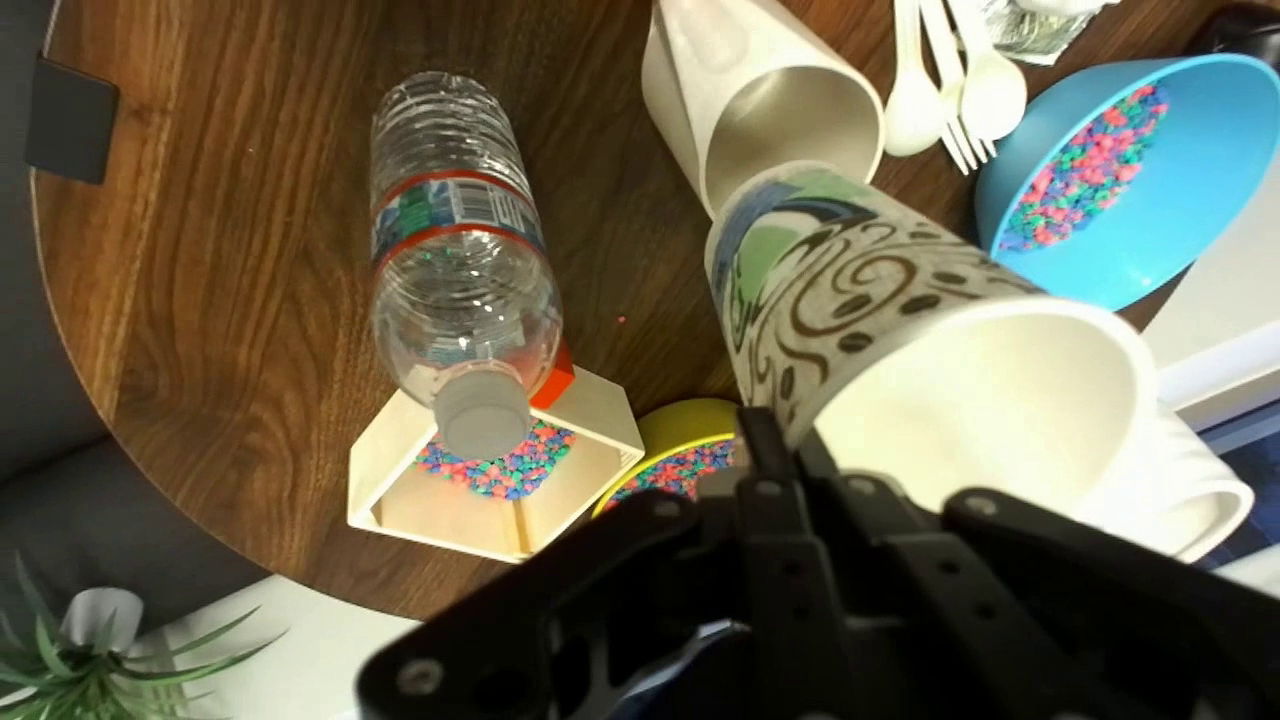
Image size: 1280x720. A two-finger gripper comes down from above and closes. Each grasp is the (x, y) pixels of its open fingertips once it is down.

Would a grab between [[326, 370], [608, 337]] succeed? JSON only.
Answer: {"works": true}

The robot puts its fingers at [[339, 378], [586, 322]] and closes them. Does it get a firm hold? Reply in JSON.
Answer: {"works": true}

